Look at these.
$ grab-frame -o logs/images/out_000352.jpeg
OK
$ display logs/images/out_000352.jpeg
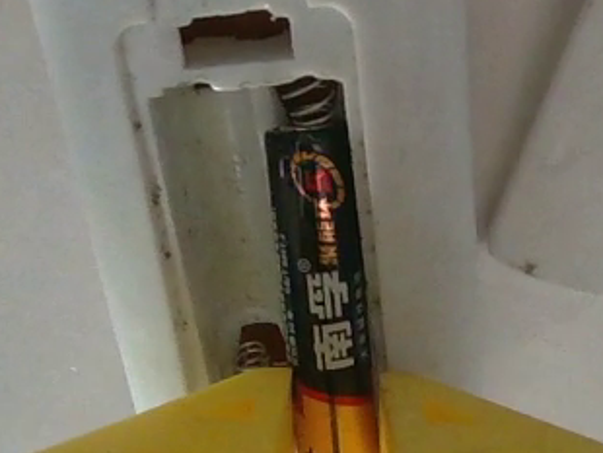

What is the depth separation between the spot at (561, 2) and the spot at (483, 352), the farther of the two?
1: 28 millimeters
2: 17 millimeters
1
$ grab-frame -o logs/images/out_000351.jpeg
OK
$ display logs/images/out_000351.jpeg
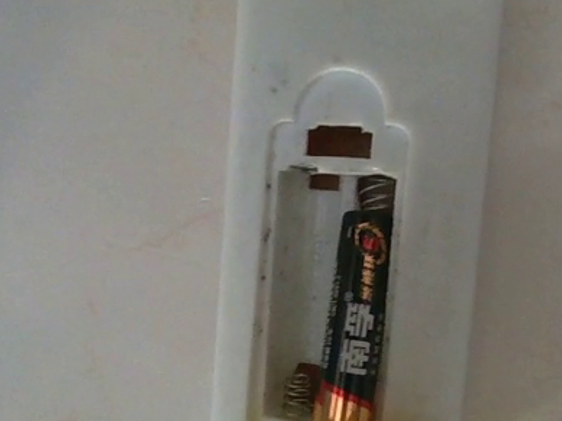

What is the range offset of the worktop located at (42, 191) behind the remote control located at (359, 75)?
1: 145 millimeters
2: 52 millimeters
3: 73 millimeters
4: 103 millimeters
2
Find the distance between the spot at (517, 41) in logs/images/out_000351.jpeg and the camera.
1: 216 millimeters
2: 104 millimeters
2
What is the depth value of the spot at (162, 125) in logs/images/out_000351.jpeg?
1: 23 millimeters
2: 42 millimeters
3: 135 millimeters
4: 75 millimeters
3
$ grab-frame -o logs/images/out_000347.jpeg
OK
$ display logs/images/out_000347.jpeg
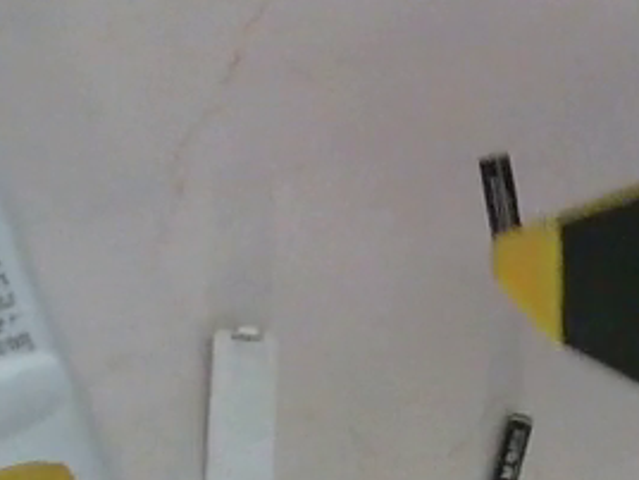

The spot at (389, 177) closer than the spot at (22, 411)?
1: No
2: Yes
1
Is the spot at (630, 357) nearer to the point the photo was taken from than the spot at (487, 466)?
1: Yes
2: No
1
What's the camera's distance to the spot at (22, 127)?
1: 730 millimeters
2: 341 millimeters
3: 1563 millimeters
2
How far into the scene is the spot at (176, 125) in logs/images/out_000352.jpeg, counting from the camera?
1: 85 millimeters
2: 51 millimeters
1
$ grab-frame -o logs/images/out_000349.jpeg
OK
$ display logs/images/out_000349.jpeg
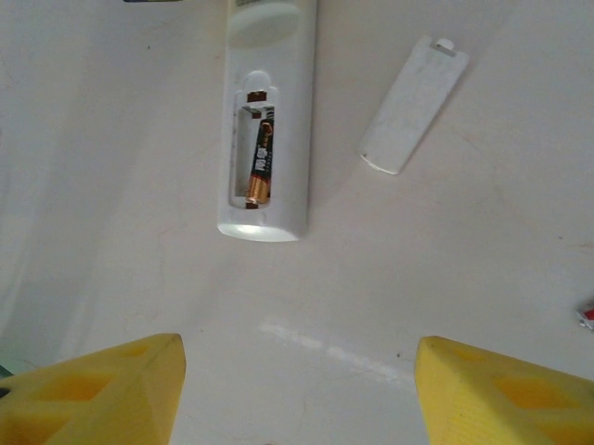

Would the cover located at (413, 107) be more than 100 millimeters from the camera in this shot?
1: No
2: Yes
2
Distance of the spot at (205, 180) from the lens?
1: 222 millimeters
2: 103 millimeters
1
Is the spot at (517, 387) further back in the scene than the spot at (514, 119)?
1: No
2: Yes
1
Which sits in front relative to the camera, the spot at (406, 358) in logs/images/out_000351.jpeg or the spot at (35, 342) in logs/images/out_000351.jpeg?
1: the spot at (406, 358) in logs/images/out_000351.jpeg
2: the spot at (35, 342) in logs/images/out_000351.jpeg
1
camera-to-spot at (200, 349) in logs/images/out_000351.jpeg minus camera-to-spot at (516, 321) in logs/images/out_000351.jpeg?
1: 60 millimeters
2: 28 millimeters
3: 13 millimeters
2
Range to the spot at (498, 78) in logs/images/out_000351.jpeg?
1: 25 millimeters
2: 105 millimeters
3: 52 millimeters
2
